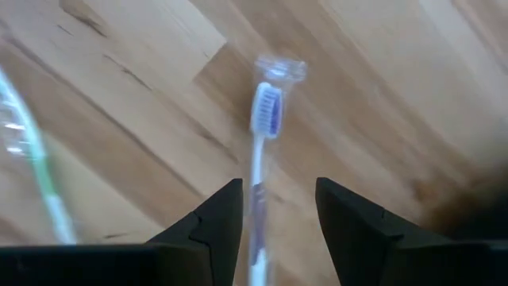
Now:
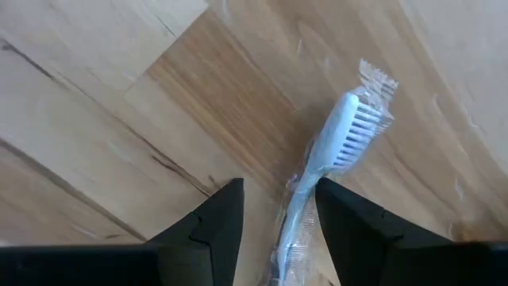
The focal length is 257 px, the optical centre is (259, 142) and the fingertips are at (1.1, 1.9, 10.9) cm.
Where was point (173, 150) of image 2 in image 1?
[208, 126]
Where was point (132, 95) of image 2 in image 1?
[187, 94]
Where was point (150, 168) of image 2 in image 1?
[193, 138]
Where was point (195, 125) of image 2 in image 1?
[221, 110]
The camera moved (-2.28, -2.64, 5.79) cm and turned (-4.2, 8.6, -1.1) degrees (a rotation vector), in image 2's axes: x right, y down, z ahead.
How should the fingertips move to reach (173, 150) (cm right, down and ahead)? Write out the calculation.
Match in image 1: (208, 126)
Lens distortion: small
Corrected for the turn = (208, 126) rotated by (4.2, -8.6, 1.1) degrees = (166, 104)
Disparity in y = 104 − 150 = -46 px
Pixels from centre = 104 − 142 = -38 px
Depth = (focal length × move down − pixels from centre × move ahead) ÷ disparity = (257 × (-2.64) − (-38) × 5.79) ÷ (-46) = (-678.48 − (-220.02)) ÷ (-46) = -458.46 ÷ (-46) = 10.0 cm
Right of the camera = (x − centre x) × depth ÷ focal length = (173 − 259) × 10.0 ÷ 257 = -3.3 cm
Down from the camera = (y − centre y) × depth ÷ focal length = (150 − 142) × 10.0 ÷ 257 = 0.3 cm
From the fingertips = (right, down, depth) − fingertips = (-3.3, 0.3, 10.0) − (1.1, 1.9, 10.9) = (-4.4, -1.6, -0.9) cm
Is that point where the fingertips would close? maybe
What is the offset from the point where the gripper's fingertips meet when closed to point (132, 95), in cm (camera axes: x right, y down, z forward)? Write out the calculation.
Match in image 1: (187, 94)
Lens distortion: small
Corrected for the turn = (187, 94) rotated by (4.2, -8.6, 1.1) degrees = (143, 69)
Disparity in y = 69 − 95 = -26 px
Pixels from centre = 69 − 142 = -73 px
Depth = (focal length × move down − pixels from centre × move ahead) ÷ disparity = (257 × (-2.64) − (-73) × 5.79) ÷ (-26) = (-678.48 − (-422.67)) ÷ (-26) = -255.81 ÷ (-26) = 9.8 cm
Right of the camera = (x − centre x) × depth ÷ focal length = (132 − 259) × 9.8 ÷ 257 = -4.8 cm
Down from the camera = (y − centre y) × depth ÷ focal length = (95 − 142) × 9.8 ÷ 257 = -1.8 cm
From the fingertips = (right, down, depth) − fingertips = (-4.8, -1.8, 9.8) − (1.1, 1.9, 10.9) = (-5.9, -3.7, -1.1) cm
Is that point where the fingertips would close? no
